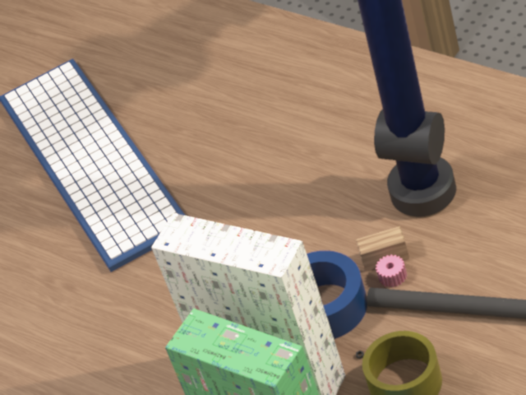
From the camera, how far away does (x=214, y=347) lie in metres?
2.197

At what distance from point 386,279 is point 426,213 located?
127 millimetres

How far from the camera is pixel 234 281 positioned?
2235 mm

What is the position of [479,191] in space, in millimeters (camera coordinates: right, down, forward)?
(293, -8, 2562)

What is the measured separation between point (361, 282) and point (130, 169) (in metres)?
0.453

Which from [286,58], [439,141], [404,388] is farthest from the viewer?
[286,58]

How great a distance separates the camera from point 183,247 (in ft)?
7.382

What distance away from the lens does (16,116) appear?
286.0cm

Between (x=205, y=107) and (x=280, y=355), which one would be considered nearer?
(x=280, y=355)

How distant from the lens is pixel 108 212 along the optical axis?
105.18 inches

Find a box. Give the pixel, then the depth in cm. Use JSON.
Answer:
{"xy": [250, 286], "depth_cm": 222.9}

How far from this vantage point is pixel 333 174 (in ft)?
8.684

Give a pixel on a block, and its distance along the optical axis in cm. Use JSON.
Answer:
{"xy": [381, 247], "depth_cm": 248.4}

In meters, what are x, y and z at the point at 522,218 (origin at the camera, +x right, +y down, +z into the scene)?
(0.344, 0.028, 2.512)

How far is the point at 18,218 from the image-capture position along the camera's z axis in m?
2.730

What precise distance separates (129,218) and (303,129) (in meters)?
0.284

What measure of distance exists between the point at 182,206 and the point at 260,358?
0.540m

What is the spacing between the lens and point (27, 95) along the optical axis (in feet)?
9.456

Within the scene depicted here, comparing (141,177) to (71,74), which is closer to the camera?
(141,177)
